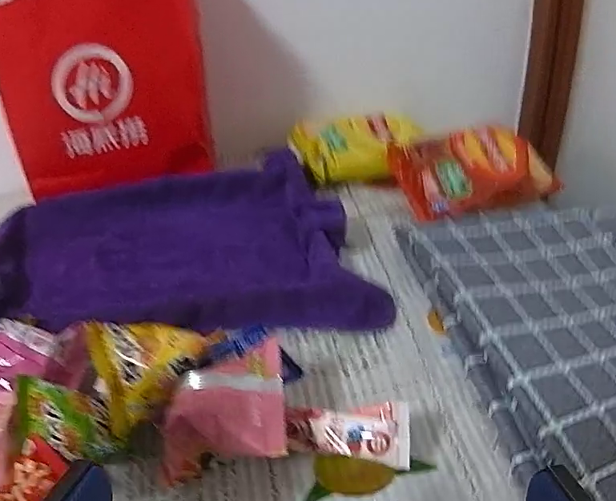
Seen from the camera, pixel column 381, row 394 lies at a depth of 33.3 cm.
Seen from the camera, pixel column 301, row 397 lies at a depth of 33.4 cm.
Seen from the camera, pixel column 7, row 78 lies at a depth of 44.0 cm.
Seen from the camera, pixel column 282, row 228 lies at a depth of 49.3 cm.
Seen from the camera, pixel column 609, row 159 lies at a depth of 57.1 cm.
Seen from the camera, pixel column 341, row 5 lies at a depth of 58.4 cm.
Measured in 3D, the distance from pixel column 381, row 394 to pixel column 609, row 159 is 48.8 cm.
